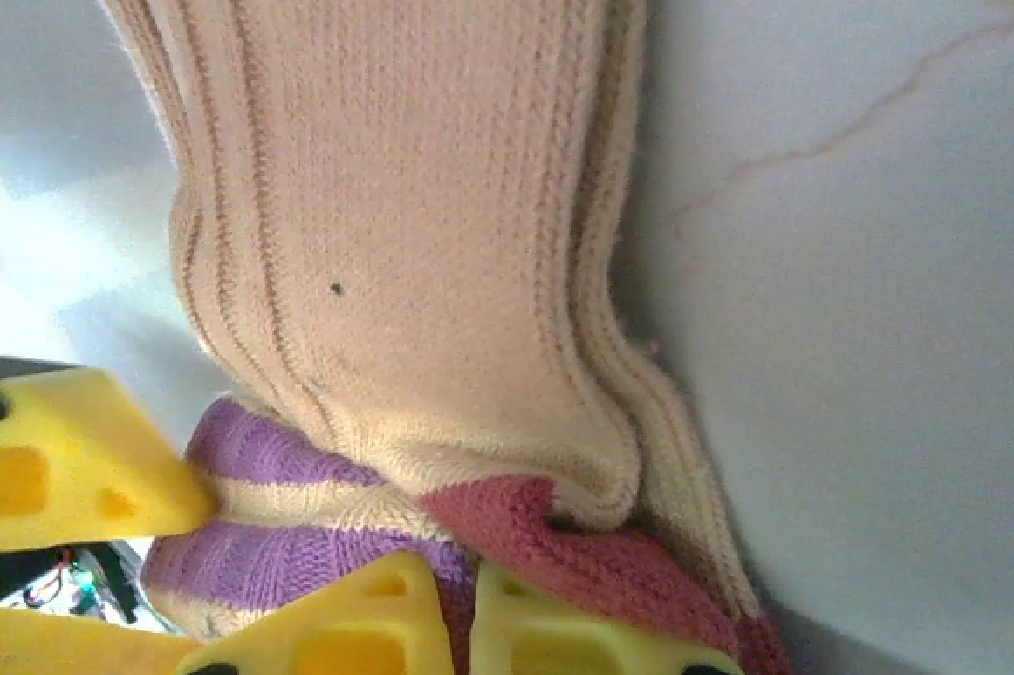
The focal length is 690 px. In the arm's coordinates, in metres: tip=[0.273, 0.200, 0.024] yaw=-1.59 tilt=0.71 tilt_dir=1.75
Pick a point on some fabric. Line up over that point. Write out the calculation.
Fabric: at (395, 103)
Going straight down, the gripper lands at: (528, 522)
Error right in the picture ≈ -0.012 m
Error up in the picture ≈ 0.062 m
Picture right, in the arm's axes = (cos(yaw), sin(yaw)) = (cos(-1.59), sin(-1.59)) = (-0.019, -1.000)
Picture up, in the arm's axes = (-sin(yaw), cos(yaw)) = (1.000, -0.019)
Move = error right × picture right + error up × picture up = -0.012 × (-0.019, -1.000) + 0.062 × (1.000, -0.019) = (0.062, 0.011) m
Target = tip + move = (0.273, 0.200) + (0.062, 0.011) = (0.335, 0.211) m
Distance to move = √(0.062² + 0.011²) = 0.063 m
Lined up before the move (within 0.02 m)? 0.063 ≥ 0.02, so no
